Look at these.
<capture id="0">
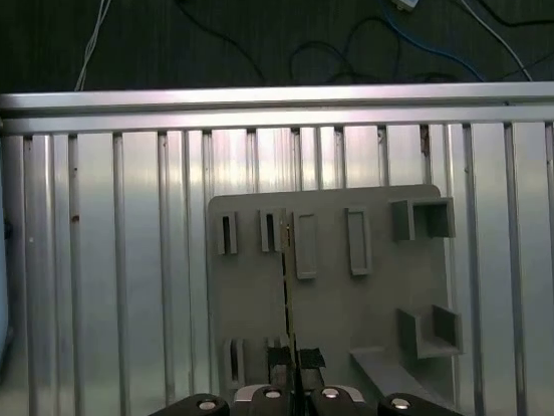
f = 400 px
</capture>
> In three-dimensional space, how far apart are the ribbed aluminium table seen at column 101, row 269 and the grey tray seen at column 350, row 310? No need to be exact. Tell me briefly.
It's about 222 mm.
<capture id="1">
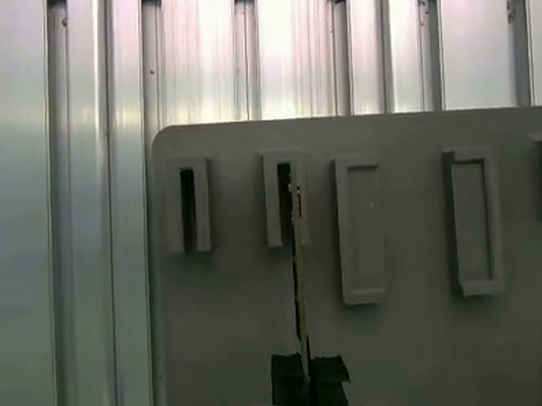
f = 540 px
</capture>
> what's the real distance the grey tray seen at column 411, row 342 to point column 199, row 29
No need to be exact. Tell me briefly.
158 mm or so.
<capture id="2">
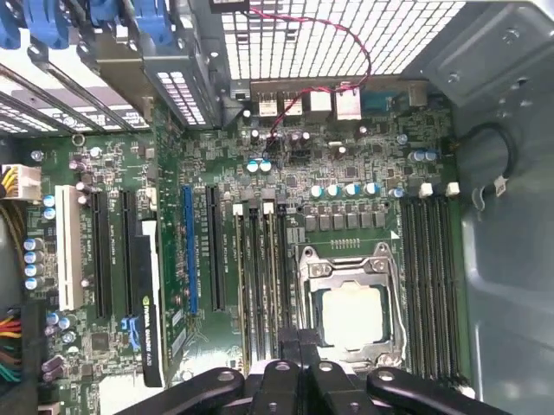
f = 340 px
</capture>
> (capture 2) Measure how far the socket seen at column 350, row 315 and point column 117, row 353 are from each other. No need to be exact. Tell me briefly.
I get 170 mm.
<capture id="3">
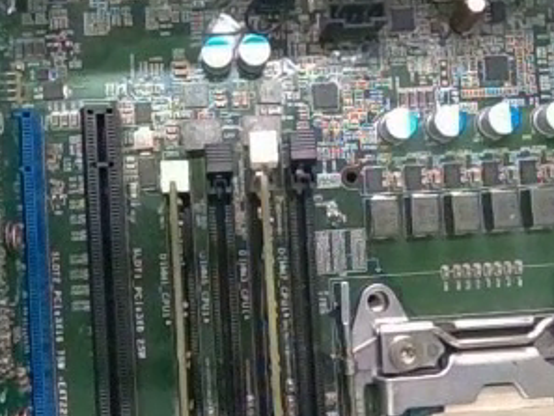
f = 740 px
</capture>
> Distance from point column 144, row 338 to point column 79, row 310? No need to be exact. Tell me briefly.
Roughly 18 mm.
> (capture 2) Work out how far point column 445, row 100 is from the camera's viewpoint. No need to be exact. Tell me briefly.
Looks like 265 mm.
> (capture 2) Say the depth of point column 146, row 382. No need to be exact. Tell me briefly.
Point column 146, row 382 sits about 180 mm away.
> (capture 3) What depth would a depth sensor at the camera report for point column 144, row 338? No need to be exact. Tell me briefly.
I'd say 186 mm.
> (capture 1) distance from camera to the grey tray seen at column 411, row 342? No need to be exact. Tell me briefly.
Its depth is about 225 mm.
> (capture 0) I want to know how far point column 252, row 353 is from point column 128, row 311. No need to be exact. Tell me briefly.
My estimate is 114 mm.
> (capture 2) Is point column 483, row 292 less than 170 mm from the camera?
No.
